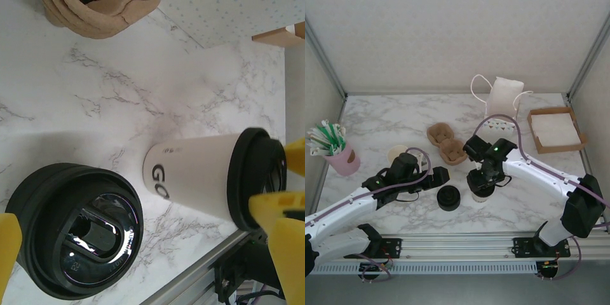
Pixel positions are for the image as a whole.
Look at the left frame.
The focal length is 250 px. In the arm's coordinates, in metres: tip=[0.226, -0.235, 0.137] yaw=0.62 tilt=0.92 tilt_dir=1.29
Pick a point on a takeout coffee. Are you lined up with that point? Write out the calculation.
Takeout coffee: at (194, 181)
Where the gripper would land if it went straight down: (58, 200)
Error right in the image ≈ 0.116 m
Error up in the image ≈ 0.003 m
Image right, in the arm's axes = (cos(yaw), sin(yaw)) = (cos(0.62), sin(0.62)) = (0.814, 0.581)
Image up, in the arm's axes = (-sin(yaw), cos(yaw)) = (-0.581, 0.814)
Move = error right × image right + error up × image up = 0.116 × (0.814, 0.581) + 0.003 × (-0.581, 0.814) = (0.093, 0.070) m
Goal = tip + move = (0.226, -0.235) + (0.093, 0.070) = (0.319, -0.165) m
Length of the move = √(0.093² + 0.070²) = 0.116 m
Lined up (within 0.02 m)? 0.116 ≥ 0.02, so no
